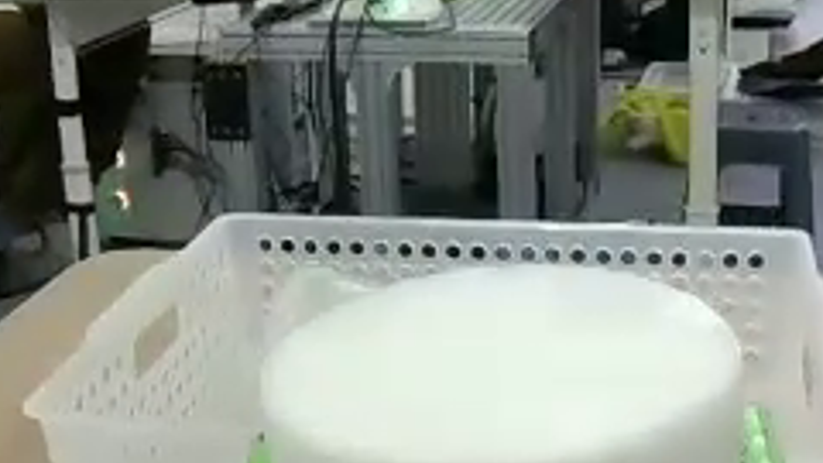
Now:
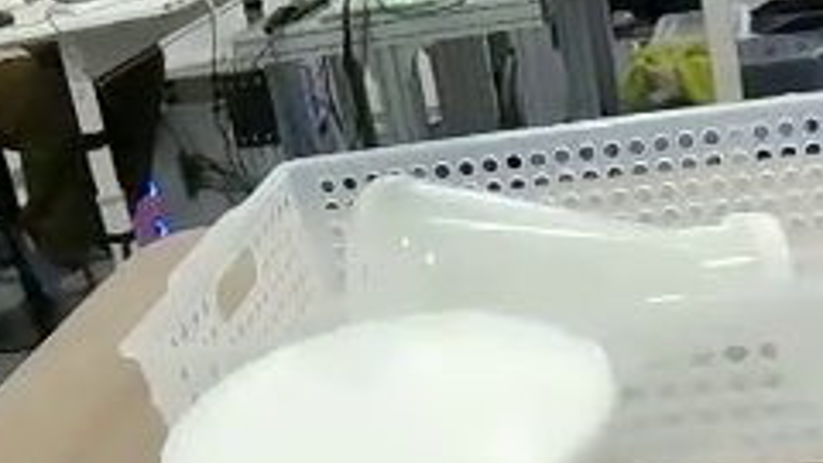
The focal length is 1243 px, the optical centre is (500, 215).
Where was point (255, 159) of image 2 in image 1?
[223, 151]
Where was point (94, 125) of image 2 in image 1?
[69, 93]
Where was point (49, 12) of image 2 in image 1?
out of view
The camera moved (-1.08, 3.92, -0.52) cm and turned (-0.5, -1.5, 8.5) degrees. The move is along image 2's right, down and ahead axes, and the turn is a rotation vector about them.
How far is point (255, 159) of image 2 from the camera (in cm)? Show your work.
In image 1: (223, 151)
Lens distortion: small
Corrected for the turn = (223, 151) rotated by (0.5, 1.5, -8.5) degrees = (250, 180)
Disparity in y = 180 - 159 = 21 px
Pixels from centre = 180 - 215 = -35 px
Depth = (focal length * move down - pixels from centre * move ahead) / disparity = (1243 * 3.92 - (-35) * (-0.52)) / 21 = (4872.56 - 18.2) / 21 = 4854.36 / 21 = 231.2 cm
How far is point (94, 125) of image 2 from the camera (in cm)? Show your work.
In image 1: (69, 93)
Lens distortion: too large to triangulate
Estimated depth: about 232.5 cm
